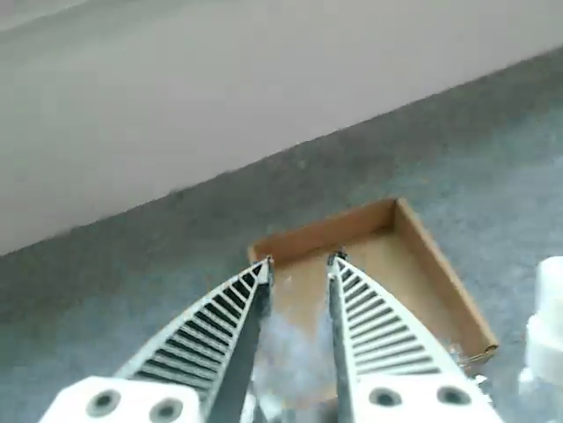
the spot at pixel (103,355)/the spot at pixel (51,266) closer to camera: The spot at pixel (103,355)
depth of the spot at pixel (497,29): 0.485 m
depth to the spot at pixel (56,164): 0.434 m
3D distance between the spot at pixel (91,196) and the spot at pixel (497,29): 0.531 m
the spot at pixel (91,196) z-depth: 0.474 m
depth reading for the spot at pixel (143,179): 0.480 m
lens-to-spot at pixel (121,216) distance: 0.497 m
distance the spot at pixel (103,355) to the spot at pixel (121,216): 0.179 m
